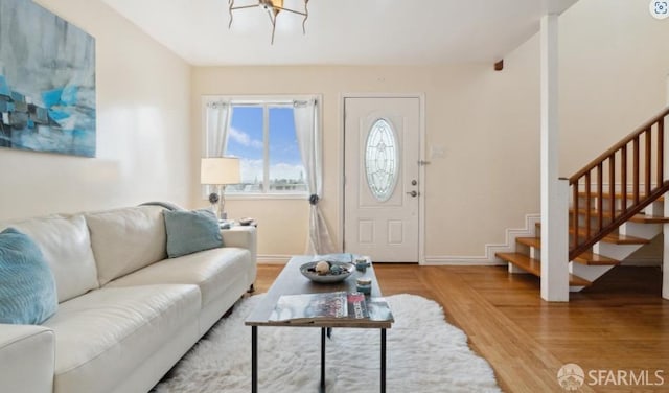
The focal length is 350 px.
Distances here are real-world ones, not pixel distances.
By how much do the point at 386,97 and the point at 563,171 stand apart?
2363 millimetres

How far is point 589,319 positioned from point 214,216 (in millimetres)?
3051

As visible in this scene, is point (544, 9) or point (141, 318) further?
point (544, 9)

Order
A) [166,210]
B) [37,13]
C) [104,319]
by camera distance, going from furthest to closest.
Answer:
[166,210], [37,13], [104,319]

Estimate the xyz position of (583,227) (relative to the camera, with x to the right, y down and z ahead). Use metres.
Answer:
(2.58, 0.32, 3.59)

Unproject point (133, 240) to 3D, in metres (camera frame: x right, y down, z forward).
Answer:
(-1.35, 0.30, 2.32)

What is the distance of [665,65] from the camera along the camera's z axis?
4156mm

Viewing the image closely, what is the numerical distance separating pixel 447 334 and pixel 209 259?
169 cm

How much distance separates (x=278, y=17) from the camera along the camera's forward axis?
9.94 ft

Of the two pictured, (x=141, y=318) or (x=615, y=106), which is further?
(x=615, y=106)

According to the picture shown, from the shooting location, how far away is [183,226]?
2697 millimetres

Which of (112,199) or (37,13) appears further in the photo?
(112,199)

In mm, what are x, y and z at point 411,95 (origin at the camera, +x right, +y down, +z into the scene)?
(953, -1252, 4301)

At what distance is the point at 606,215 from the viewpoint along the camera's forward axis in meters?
3.25

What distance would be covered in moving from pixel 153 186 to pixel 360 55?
8.72ft

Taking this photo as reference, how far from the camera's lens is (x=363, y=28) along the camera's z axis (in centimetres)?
328

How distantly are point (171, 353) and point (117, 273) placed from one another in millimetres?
720

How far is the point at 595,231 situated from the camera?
10.7 ft

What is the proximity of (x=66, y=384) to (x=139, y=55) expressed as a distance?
3.04m

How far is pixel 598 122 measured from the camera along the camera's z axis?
4.21 metres

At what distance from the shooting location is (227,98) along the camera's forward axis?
4320 mm

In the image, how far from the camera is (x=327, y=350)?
2.06 metres

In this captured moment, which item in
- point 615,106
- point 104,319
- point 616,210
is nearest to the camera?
point 104,319
